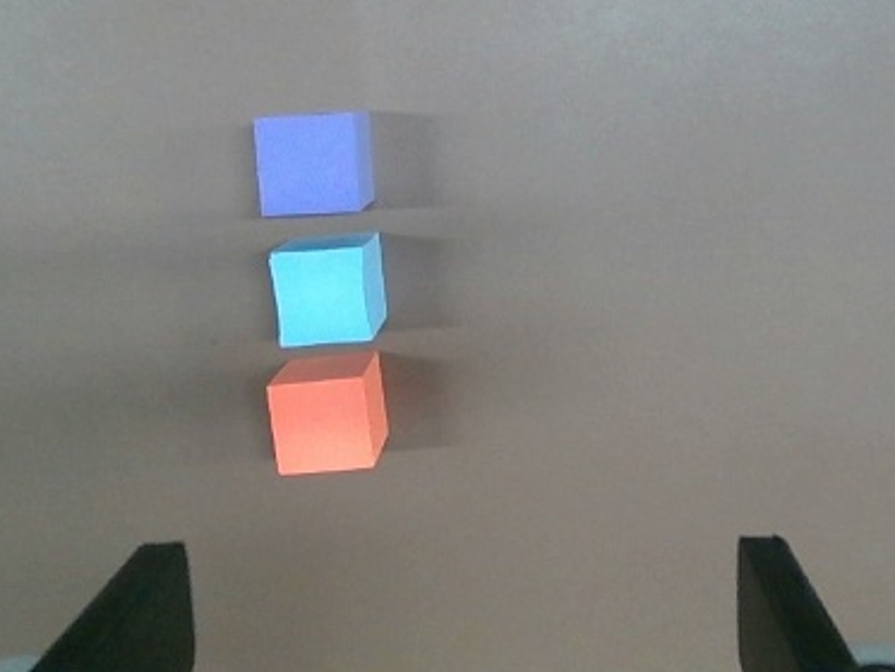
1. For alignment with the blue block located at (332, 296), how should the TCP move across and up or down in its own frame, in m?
Left: 0.11 meters and down: 0.04 meters
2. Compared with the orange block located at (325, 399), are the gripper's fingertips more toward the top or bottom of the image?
Bottom
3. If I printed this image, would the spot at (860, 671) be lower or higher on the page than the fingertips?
Lower
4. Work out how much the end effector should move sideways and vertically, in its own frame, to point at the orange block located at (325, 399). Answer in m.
Left: 0.11 meters and down: 0.10 meters
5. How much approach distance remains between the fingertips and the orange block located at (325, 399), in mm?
About 412 millimeters
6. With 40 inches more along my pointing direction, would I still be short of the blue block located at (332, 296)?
No
